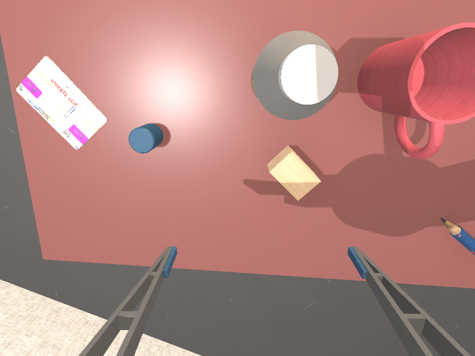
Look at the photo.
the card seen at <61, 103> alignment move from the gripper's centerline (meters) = left by 0.210 and up by 0.077
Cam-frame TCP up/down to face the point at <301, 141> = up
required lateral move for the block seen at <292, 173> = right
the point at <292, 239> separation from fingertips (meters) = 0.183
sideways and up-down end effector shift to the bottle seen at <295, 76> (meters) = right by 0.015 and up by 0.103
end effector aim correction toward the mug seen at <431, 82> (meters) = right by 0.168 and up by 0.099
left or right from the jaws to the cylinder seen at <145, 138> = left
